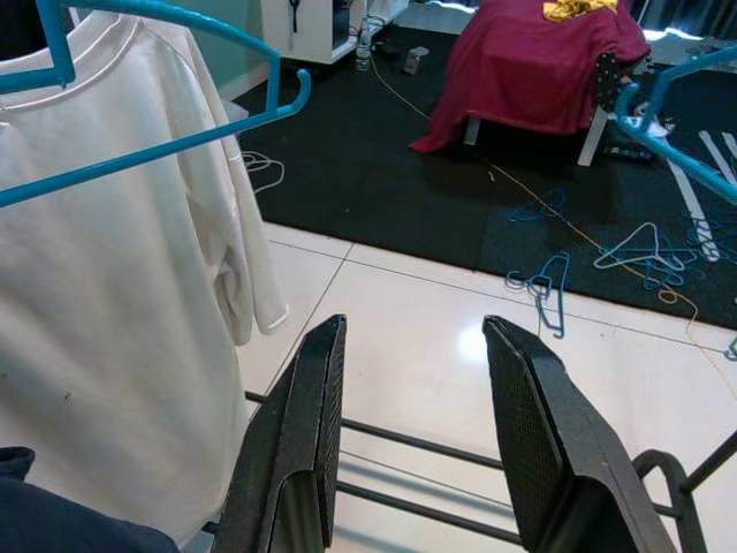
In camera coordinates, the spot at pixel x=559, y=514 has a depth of 70 millimetres.
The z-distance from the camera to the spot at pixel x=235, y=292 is 501 millimetres.
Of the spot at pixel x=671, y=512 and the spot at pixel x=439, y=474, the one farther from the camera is the spot at pixel x=439, y=474.
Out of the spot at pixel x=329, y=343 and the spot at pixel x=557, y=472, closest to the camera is the spot at pixel x=557, y=472.
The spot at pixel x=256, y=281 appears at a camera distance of 509 millimetres.
